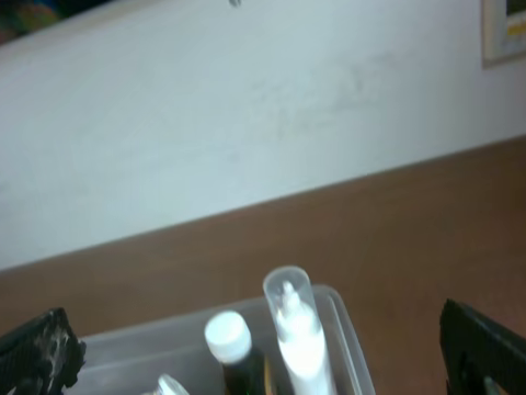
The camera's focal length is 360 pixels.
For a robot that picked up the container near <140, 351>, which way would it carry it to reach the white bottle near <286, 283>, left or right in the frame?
right
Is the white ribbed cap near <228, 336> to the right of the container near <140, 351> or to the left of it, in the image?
right
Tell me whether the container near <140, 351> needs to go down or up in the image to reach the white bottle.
up
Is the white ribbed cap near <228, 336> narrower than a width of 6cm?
Yes.
